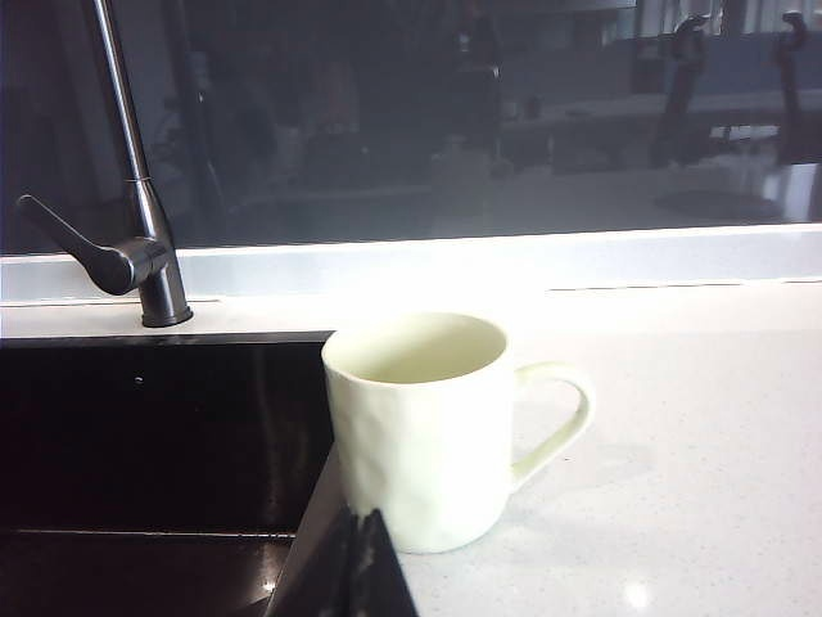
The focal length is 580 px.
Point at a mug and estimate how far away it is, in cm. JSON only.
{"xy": [401, 418], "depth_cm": 23.7}
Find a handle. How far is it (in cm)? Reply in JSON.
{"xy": [558, 372], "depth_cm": 26.7}
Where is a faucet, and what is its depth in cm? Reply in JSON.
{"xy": [141, 262], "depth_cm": 52.1}
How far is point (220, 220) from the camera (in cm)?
62.8
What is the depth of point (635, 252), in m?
0.583
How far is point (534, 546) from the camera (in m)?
0.269
